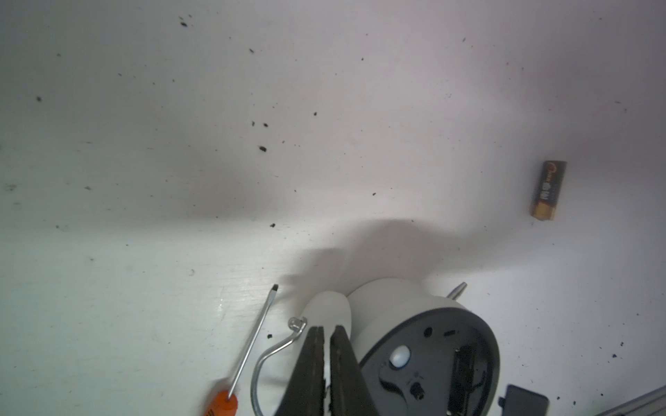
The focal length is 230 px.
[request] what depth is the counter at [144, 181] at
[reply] 12.3 cm
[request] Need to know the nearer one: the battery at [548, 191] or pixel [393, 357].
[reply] Pixel [393, 357]
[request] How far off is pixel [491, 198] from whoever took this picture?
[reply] 19.7 cm
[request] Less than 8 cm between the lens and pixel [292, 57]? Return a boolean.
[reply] False
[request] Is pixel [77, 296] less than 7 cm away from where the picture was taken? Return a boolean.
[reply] False
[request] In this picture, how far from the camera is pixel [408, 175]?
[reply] 16.8 cm
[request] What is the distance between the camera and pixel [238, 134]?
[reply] 13.2 cm
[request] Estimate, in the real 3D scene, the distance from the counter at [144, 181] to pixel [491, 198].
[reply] 24.6 cm
